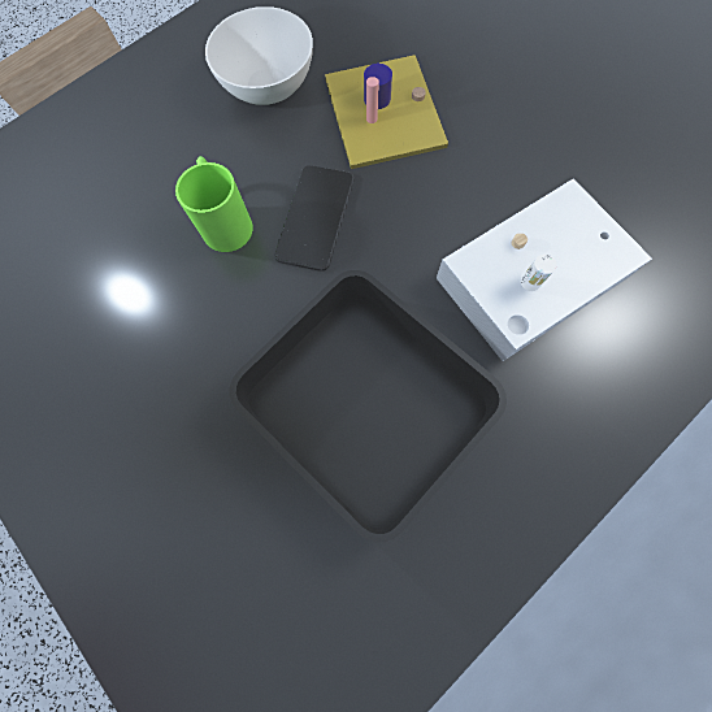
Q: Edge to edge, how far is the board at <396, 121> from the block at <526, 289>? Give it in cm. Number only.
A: 16
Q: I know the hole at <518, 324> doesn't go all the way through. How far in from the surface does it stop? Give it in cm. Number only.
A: 1
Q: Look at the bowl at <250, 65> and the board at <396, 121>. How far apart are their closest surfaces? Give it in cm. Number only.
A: 3
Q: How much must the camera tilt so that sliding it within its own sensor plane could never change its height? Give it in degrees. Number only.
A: 17
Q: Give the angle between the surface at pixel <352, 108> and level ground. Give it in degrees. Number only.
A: 0
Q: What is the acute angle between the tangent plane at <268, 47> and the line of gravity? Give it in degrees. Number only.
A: 43
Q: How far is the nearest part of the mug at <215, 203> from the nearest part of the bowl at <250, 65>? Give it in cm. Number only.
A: 13
